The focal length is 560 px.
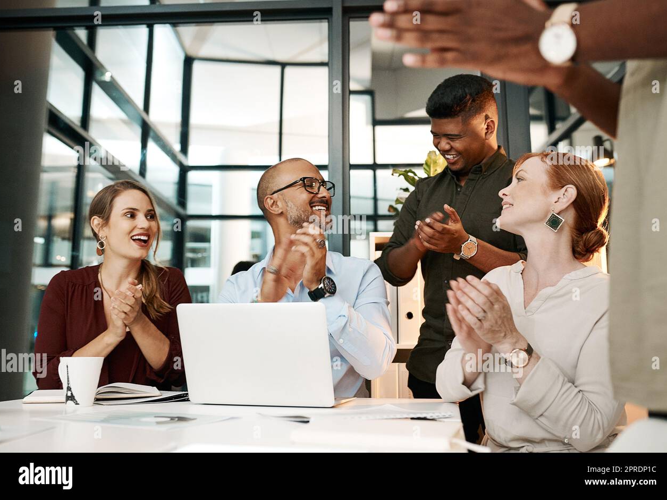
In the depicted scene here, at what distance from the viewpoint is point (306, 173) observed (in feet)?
8.11

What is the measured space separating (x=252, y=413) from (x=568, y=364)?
0.82m

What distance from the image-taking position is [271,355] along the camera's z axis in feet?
4.63

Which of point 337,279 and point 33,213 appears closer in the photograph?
point 337,279

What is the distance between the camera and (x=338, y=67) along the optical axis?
2816 millimetres

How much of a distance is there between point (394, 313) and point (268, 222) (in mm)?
922

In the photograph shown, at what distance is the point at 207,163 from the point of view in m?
2.96

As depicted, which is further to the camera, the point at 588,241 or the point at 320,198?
the point at 320,198

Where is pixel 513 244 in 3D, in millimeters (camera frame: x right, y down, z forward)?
(737, -24, 2290)

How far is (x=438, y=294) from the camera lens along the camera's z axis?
2.28m

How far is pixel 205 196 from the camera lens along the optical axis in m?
2.94

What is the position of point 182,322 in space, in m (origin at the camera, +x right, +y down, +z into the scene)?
(-0.40, 0.19, 1.49)

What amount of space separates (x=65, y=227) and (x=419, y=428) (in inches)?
101

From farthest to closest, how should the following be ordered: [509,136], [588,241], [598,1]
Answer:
[509,136] > [588,241] > [598,1]

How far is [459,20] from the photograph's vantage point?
853mm

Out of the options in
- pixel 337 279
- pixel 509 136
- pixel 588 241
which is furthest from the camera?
pixel 509 136

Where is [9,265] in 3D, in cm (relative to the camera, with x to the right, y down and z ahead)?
(-172, 8, 299)

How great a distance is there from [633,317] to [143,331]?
1684mm

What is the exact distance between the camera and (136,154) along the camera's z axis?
9.77 feet

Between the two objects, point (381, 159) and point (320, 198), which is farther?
point (381, 159)

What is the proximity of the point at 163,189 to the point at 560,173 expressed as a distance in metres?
2.01

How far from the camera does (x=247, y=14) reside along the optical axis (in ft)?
9.63

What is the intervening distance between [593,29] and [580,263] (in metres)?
1.02
